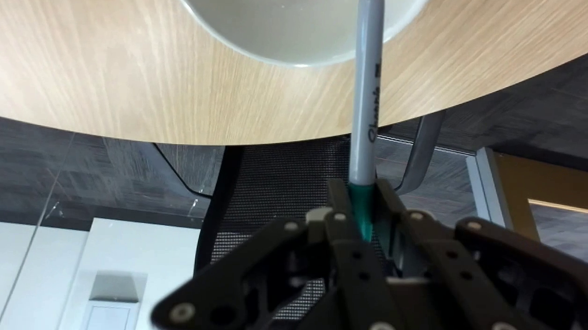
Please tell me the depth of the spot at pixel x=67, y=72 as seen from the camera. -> 32.0 cm
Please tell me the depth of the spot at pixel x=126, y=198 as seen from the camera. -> 288.0 cm
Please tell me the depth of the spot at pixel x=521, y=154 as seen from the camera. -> 192.9 cm
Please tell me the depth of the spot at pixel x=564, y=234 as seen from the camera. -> 248.9 cm
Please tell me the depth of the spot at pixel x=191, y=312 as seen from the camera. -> 8.3 cm
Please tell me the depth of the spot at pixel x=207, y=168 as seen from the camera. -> 224.4 cm
